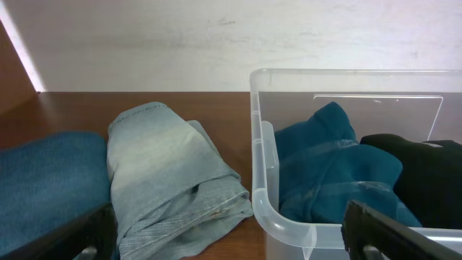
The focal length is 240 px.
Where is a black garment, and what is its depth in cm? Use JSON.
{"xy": [427, 188], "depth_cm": 23.9}
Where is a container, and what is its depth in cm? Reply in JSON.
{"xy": [401, 103], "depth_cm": 35.7}
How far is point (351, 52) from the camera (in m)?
0.56
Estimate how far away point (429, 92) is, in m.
0.35
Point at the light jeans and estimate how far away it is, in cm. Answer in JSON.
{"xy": [180, 195], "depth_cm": 26.0}
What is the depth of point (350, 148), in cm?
27.2
